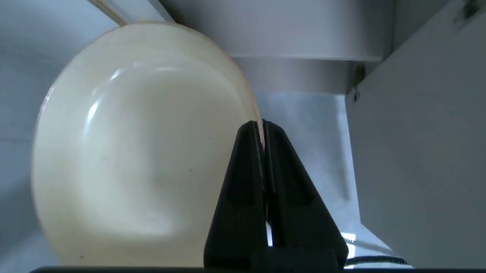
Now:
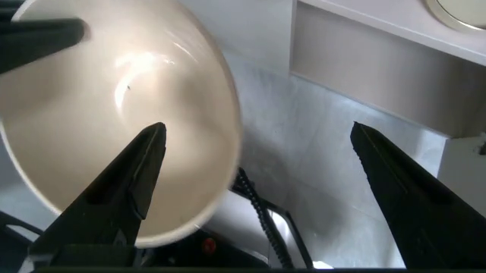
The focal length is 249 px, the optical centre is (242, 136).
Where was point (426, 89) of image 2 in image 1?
[317, 65]
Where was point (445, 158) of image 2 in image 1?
[347, 110]
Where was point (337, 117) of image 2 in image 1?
[271, 106]
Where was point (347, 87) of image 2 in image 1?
[263, 85]
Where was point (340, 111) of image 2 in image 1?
[272, 101]
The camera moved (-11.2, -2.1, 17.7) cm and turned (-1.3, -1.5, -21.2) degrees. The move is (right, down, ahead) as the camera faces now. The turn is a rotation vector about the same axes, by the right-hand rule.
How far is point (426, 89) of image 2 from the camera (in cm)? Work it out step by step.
In image 1: (317, 65)
Lens distortion: small
Corrected for the turn = (317, 65) rotated by (1.3, 1.5, 21.2) degrees = (346, 92)
Parallax in x = 346 - 426 = -80 px
Pixels from centre = 346 - 242 = 104 px
Depth = (focal length * move right - pixels from centre * move ahead) / parallax = (249 * (-11.2) - 104 * 17.7) / (-80) = (-2788.8 - 1840.8) / (-80) = -4629.6 / (-80) = 57.9 cm
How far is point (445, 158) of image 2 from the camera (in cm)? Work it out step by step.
In image 1: (347, 110)
Lens distortion: small
Corrected for the turn = (347, 110) rotated by (1.3, 1.5, 21.2) degrees = (358, 146)
Parallax in x = 358 - 445 = -87 px
Pixels from centre = 358 - 242 = 116 px
Depth = (focal length * move right - pixels from centre * move ahead) / parallax = (249 * (-11.2) - 116 * 17.7) / (-87) = (-2788.8 - 2053.2) / (-87) = -4842 / (-87) = 55.7 cm
